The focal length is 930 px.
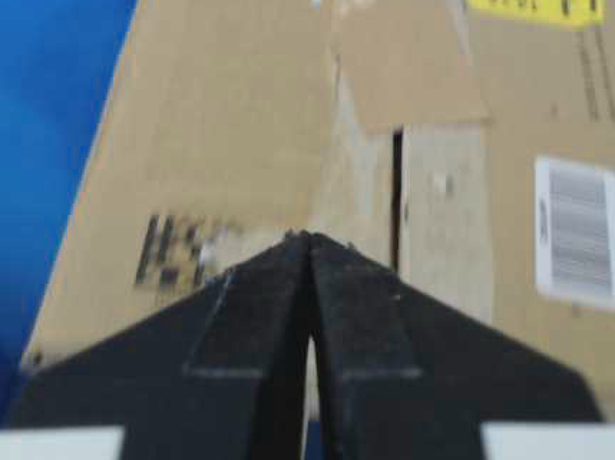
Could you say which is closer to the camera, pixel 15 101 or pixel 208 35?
pixel 208 35

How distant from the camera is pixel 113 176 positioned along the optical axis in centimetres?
31.0

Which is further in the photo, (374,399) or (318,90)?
(318,90)

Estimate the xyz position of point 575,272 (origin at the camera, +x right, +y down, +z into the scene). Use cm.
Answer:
(8.6, 1.4, 29.7)

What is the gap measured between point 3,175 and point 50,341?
19.3 cm

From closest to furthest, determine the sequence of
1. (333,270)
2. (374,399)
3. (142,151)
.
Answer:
(374,399) → (333,270) → (142,151)

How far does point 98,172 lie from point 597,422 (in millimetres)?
248

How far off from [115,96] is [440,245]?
0.13 metres

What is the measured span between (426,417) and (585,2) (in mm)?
345

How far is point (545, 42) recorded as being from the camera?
374 mm

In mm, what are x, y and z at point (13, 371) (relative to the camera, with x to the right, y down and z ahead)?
(-117, 57, 372)

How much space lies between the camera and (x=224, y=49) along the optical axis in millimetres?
355

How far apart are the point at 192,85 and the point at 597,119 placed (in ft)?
0.49

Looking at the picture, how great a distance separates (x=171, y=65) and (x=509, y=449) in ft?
0.94

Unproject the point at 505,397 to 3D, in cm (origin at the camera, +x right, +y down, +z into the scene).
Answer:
(1.9, 1.6, 9.1)

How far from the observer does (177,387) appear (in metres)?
0.09

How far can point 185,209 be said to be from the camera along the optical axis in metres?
0.30

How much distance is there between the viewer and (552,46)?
1.223 feet

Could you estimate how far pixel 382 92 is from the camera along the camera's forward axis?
0.34m

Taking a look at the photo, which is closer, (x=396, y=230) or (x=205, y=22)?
(x=396, y=230)

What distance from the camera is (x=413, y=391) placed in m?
0.09

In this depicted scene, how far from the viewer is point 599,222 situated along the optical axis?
312 millimetres

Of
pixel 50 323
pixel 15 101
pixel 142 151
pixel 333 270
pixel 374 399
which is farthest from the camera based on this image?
pixel 15 101
